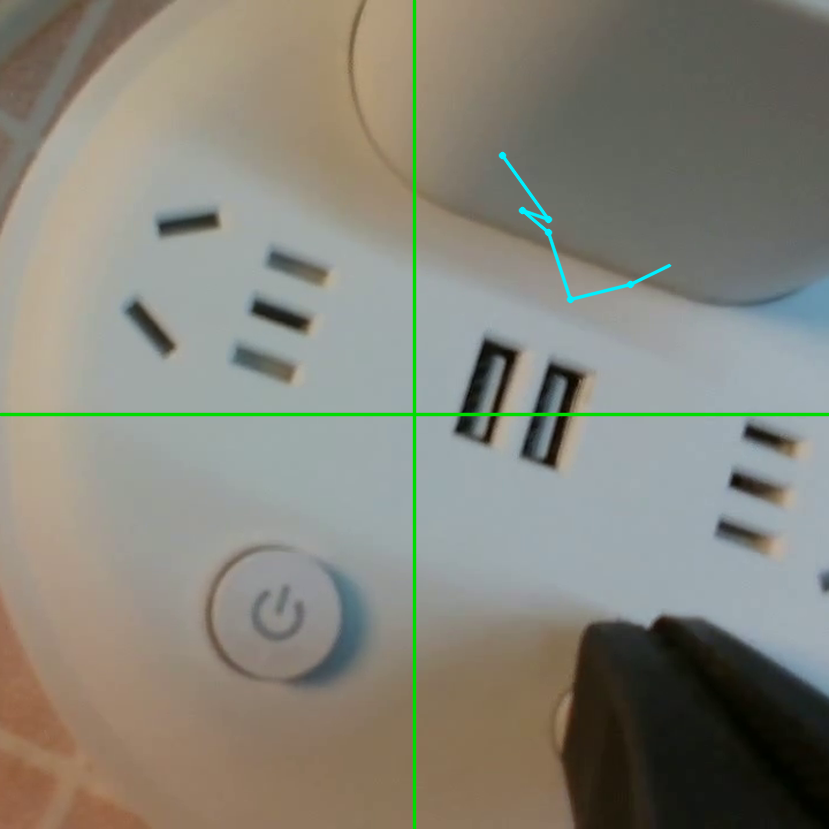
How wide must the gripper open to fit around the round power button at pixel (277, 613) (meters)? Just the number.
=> 0.015
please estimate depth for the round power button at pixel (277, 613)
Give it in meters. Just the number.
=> 0.115
